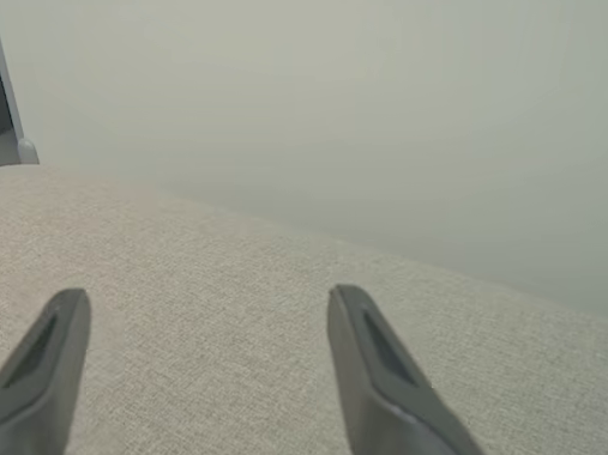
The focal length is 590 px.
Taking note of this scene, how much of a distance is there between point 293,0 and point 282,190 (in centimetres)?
22.8

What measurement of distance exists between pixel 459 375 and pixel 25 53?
2.800ft

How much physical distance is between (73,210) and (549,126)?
1.430 ft

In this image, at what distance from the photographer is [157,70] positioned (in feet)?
2.54

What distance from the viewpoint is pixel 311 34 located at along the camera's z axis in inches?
25.86

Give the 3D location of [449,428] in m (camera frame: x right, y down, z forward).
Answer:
(0.018, 0.025, 0.077)

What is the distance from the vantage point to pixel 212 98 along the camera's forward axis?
753mm

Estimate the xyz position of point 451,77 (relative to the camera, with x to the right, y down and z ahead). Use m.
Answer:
(0.138, -0.145, 0.611)

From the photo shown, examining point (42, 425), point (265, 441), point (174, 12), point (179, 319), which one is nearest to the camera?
point (42, 425)

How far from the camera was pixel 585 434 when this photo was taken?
0.27 m

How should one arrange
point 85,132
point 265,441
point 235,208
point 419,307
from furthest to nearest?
point 85,132, point 235,208, point 419,307, point 265,441

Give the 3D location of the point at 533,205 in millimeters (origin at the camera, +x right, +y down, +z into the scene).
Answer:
(220, -21, 628)

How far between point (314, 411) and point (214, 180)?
0.58 meters

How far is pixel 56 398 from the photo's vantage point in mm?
78

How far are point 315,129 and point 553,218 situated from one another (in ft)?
0.86

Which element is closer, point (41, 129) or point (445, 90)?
point (445, 90)

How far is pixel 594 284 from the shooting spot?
633 mm

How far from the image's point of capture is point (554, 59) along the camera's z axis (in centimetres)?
56.5

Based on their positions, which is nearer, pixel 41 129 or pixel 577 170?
pixel 577 170

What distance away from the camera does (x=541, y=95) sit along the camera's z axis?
581 millimetres

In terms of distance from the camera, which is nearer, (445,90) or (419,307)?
(419,307)

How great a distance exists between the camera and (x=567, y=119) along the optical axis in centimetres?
58.1

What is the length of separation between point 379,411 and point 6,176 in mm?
570
